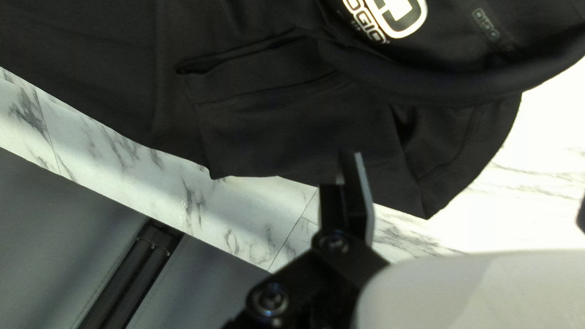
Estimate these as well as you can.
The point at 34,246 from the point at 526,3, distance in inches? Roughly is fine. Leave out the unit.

23

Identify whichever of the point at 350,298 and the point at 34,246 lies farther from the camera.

point at 34,246

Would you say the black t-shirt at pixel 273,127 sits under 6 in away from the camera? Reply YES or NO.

NO

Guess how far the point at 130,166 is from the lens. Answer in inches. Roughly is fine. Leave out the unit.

19

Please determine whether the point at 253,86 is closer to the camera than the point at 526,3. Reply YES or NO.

NO

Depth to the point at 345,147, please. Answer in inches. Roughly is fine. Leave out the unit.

12

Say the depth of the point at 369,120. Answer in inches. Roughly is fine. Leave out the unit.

11

